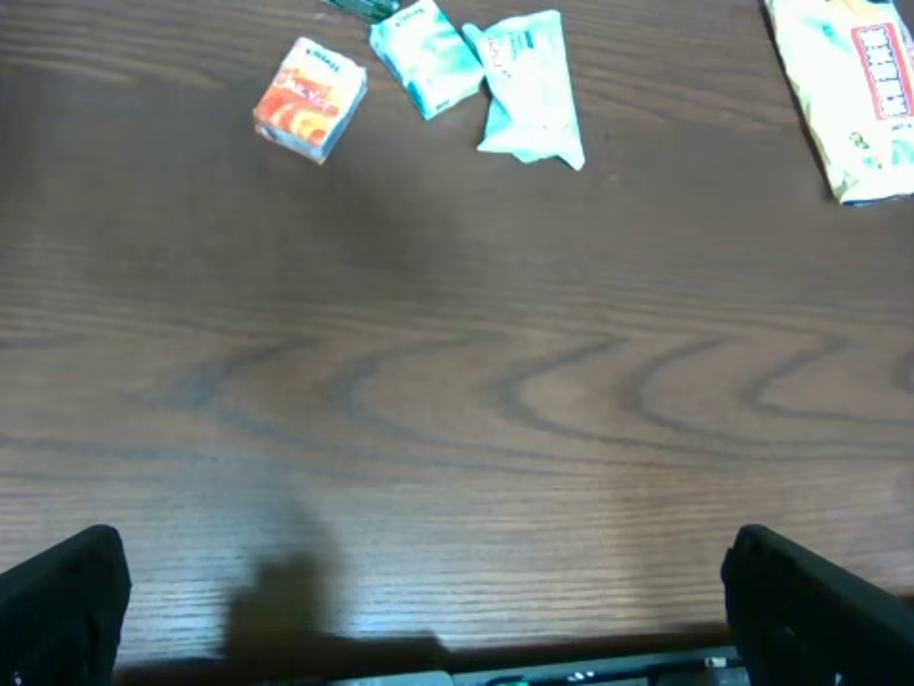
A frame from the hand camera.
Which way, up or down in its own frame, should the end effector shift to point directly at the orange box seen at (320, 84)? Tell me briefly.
Move up.
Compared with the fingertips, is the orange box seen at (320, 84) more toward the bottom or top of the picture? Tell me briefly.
The orange box seen at (320, 84) is nearer the top of the picture than the fingertips.
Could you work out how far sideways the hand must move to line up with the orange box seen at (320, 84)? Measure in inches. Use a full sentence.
Seen from the wrist camera, the orange box seen at (320, 84) is offset from the fingertips by 2.6 in left.
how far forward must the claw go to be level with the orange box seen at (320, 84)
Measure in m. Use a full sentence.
The remaining forward travel before the fingers are even with the orange box seen at (320, 84) is 0.385 m.
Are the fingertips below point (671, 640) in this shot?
No.
